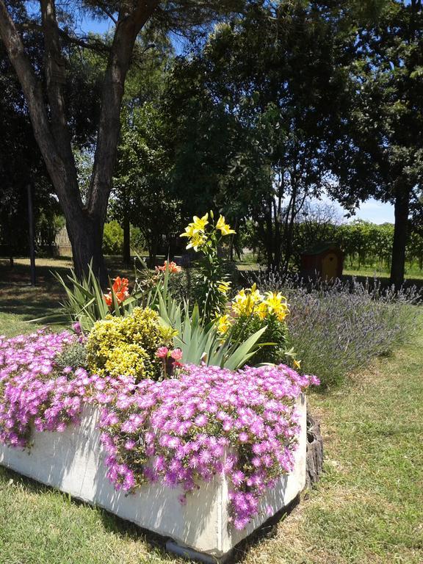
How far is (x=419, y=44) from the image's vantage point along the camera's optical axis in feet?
38.9

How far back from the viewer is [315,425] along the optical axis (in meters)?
3.44

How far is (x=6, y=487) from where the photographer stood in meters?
2.95

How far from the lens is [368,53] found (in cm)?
1233

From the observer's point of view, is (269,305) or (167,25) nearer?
(269,305)

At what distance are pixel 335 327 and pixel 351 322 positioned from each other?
0.59 meters

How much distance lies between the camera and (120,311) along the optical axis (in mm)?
4020

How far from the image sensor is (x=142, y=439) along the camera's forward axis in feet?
8.01

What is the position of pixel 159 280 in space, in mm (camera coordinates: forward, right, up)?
(4207, -448, 10)

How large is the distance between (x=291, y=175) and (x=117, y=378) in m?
10.5

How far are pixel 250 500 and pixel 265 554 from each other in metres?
0.39

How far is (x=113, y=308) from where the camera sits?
402 centimetres

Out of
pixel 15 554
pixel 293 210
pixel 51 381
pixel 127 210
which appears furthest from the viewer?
pixel 127 210

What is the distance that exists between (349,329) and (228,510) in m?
3.39

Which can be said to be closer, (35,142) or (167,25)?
(167,25)

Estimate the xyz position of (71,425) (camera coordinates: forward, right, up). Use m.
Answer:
(2.76, -0.79, -0.81)

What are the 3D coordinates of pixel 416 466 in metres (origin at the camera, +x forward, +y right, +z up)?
(3.36, 1.42, -1.28)

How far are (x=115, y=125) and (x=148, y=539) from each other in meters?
8.64

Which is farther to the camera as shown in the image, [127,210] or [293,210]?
[127,210]

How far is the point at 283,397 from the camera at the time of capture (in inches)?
106

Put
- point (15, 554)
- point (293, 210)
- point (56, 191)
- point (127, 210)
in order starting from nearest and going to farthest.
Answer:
point (15, 554) → point (56, 191) → point (293, 210) → point (127, 210)

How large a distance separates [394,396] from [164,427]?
124 inches

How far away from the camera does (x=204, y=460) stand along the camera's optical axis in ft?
7.14
